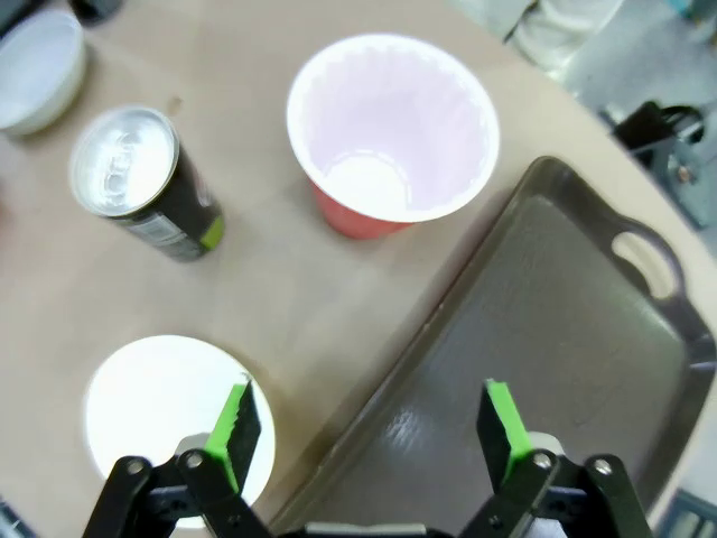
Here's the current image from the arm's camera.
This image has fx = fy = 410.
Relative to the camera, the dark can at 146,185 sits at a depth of 14.4 centimeters.
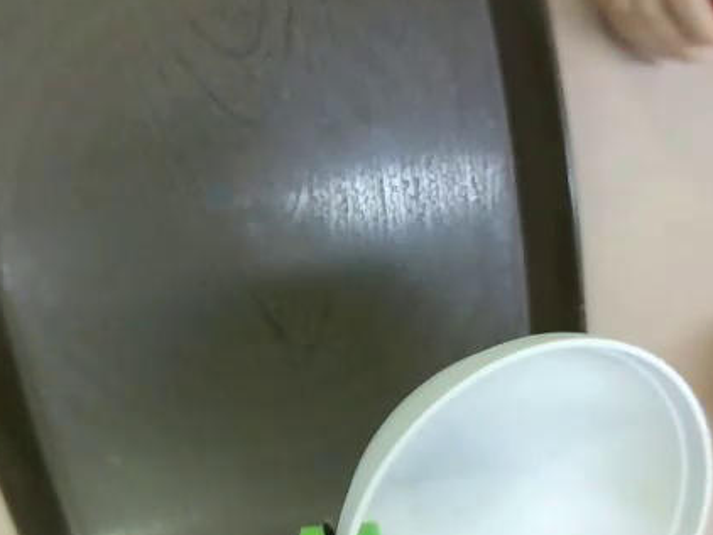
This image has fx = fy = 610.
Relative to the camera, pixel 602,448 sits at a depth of 14.5 centimeters.
